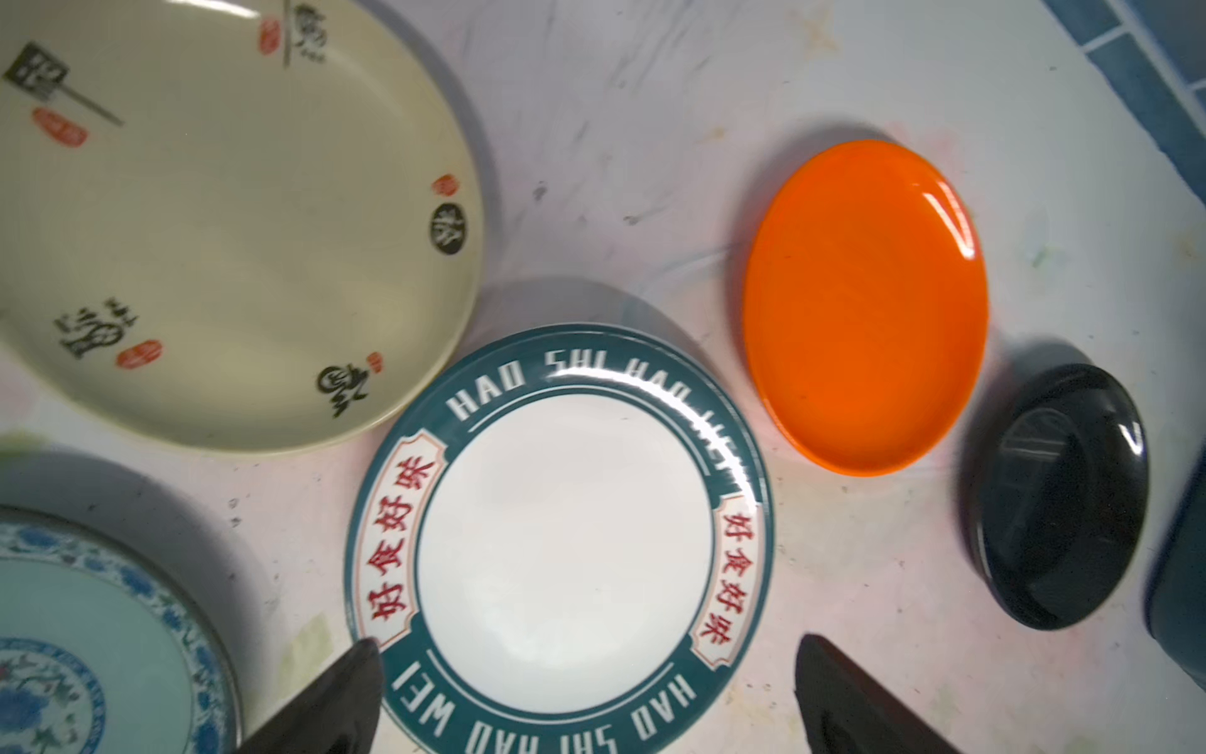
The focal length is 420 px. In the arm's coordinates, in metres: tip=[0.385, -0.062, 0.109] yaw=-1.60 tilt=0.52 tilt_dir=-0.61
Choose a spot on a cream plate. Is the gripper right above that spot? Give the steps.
Cream plate: at (227, 215)
Spot straight below the gripper: (525, 518)
Gap right in the picture ≈ -0.104 m
Gap up in the picture ≈ 0.113 m
Picture right, in the arm's axes = (cos(yaw), sin(yaw)) = (cos(-1.60), sin(-1.60)) = (-0.029, -1.000)
Picture up, in the arm's axes = (-sin(yaw), cos(yaw)) = (1.000, -0.029)
Move = gap right × picture right + gap up × picture up = -0.104 × (-0.029, -1.000) + 0.113 × (1.000, -0.029) = (0.116, 0.101) m
Goal = tip + move = (0.385, -0.062) + (0.116, 0.101) = (0.501, 0.039) m
Length of the move = √(0.116² + 0.101²) = 0.154 m
Lined up (within 0.02 m)? 0.154 ≥ 0.02, so no
